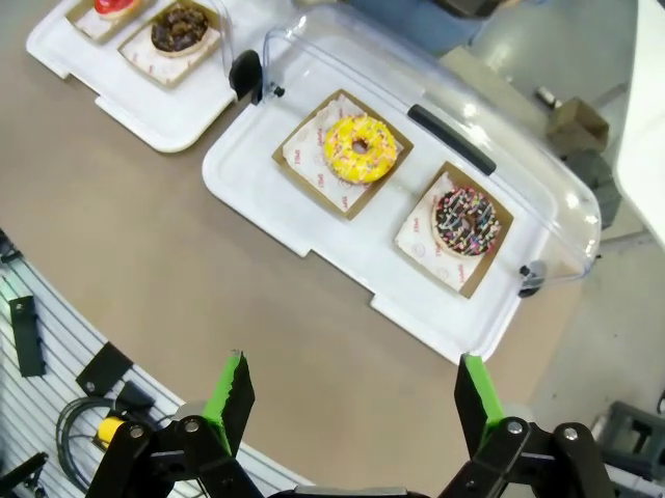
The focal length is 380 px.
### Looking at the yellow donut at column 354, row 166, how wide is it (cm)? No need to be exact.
9 cm

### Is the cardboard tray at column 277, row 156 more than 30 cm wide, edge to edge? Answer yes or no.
No

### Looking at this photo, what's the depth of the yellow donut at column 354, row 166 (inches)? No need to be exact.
18 in

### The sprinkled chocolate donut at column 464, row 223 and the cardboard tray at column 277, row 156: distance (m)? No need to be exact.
0.26 m

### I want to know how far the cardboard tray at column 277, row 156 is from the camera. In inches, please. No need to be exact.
18 in

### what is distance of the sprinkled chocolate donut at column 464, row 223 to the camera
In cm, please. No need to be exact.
49 cm

